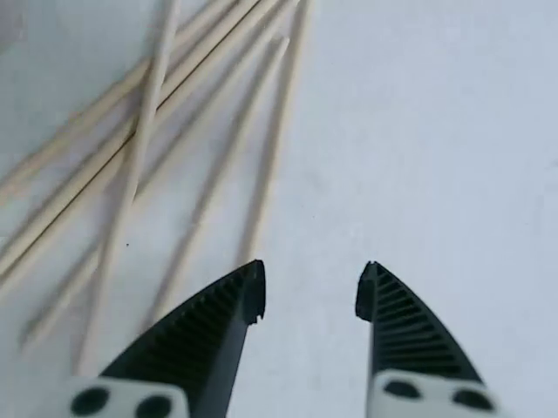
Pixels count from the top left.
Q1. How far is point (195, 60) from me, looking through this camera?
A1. ~17.5 centimetres

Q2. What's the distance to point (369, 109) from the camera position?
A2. ~20.1 centimetres

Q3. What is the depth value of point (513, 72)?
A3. ~22.1 centimetres

